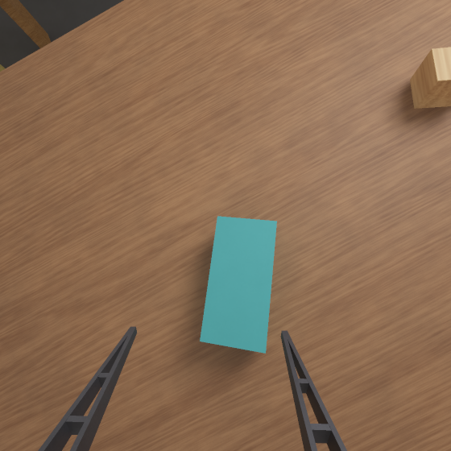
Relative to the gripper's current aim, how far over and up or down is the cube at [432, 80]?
237 mm to the right / 139 mm up.
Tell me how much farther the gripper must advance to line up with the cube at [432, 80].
229 mm.
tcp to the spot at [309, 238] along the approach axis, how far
168 mm.
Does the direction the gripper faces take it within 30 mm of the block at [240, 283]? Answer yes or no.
No.
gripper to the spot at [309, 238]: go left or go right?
Right.
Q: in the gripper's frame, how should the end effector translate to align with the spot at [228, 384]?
10 mm to the right / 166 mm down.
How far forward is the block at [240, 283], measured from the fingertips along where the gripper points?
106 mm.
